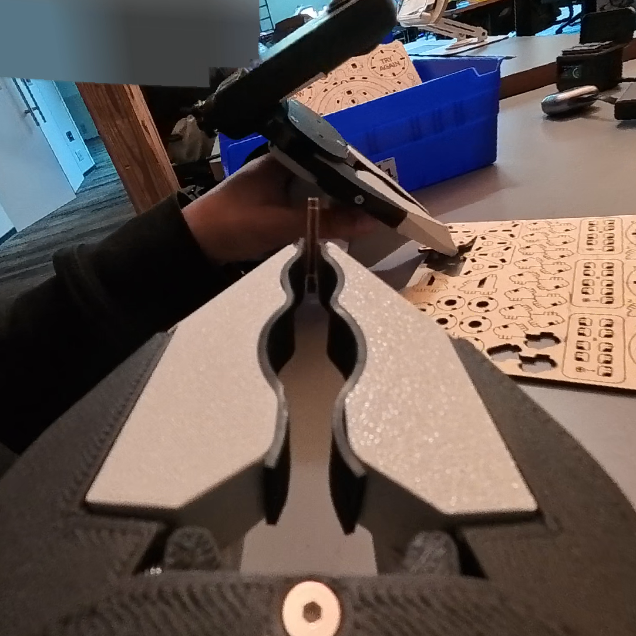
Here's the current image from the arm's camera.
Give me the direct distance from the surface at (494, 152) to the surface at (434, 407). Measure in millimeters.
Estimated: 482 mm.
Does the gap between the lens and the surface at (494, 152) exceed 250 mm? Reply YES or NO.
YES
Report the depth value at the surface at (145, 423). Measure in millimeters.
77 mm from the camera.
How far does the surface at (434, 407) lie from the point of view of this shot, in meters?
I'd estimate 0.080 m.
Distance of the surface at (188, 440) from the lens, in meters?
The camera is 0.074 m from the surface at (188, 440).
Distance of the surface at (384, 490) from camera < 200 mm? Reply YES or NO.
YES
